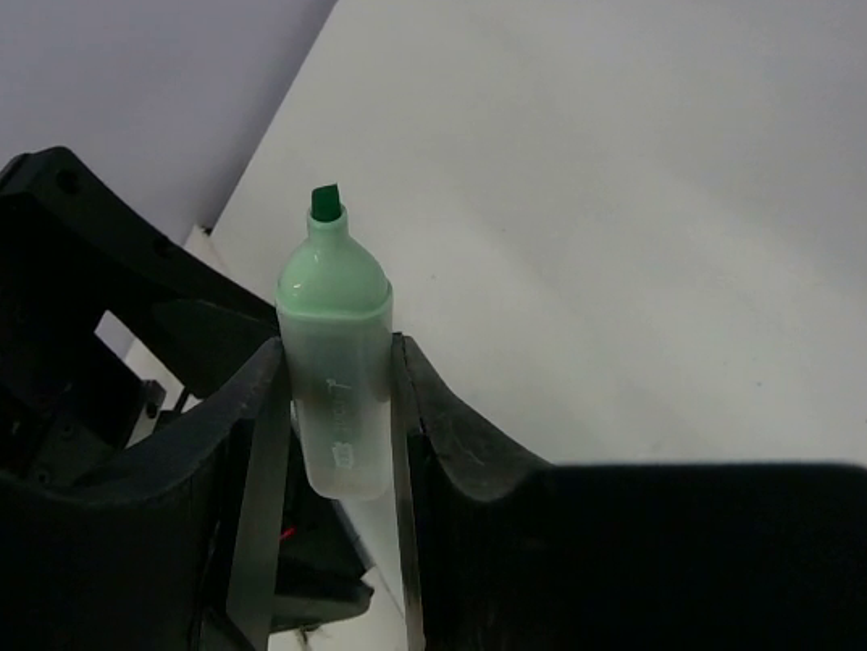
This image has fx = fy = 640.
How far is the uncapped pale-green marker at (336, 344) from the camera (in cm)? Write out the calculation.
Actual size ~ 2.2 cm
Opposite edges: (284, 344), (391, 344)
Apparent size = 391 - 284 = 107 px
Depth = focal length * actual size / apparent size = 640 * 2.2 / 107 = 13.2 cm
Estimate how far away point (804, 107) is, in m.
0.27
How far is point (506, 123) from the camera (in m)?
0.39
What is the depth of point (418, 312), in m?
0.42
